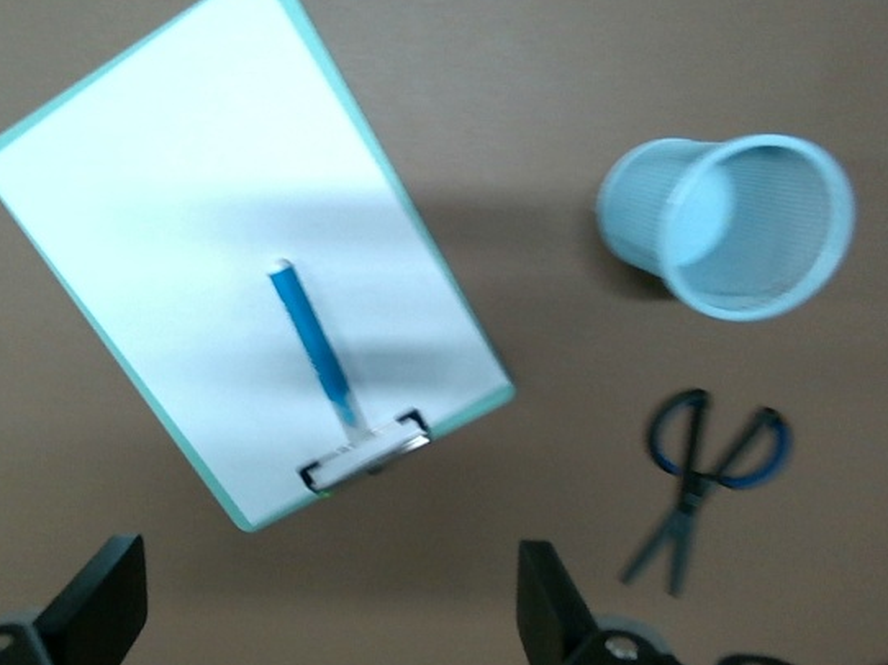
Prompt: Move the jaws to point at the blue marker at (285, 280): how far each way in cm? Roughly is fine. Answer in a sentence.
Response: Move 4 cm to the left and 6 cm up to align with the blue marker at (285, 280).

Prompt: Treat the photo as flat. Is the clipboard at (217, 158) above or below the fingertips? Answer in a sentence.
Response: In the photo, the clipboard at (217, 158) is above the fingertips.

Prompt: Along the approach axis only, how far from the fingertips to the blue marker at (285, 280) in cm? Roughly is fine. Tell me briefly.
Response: About 24 cm, forward only.

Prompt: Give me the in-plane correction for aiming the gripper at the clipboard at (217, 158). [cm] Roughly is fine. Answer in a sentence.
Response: That's 9 cm to the left and 14 cm up.

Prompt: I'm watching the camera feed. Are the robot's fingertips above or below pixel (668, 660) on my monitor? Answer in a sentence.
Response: The robot's fingertips appear above pixel (668, 660) in the photo.

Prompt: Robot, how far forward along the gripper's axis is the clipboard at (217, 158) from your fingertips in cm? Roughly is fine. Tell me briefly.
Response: Roughly 24 cm.

